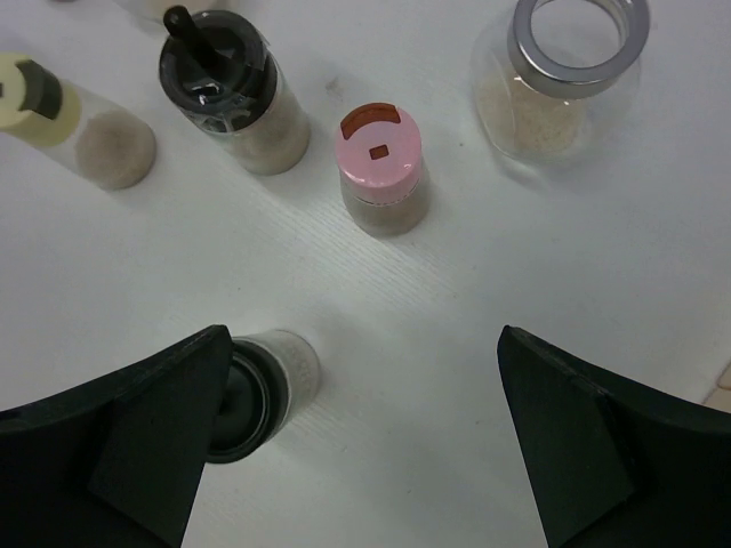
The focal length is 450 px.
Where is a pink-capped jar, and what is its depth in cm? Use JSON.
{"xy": [384, 185], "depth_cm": 23.2}
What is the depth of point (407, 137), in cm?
23.2
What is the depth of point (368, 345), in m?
0.33
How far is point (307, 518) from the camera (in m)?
0.32
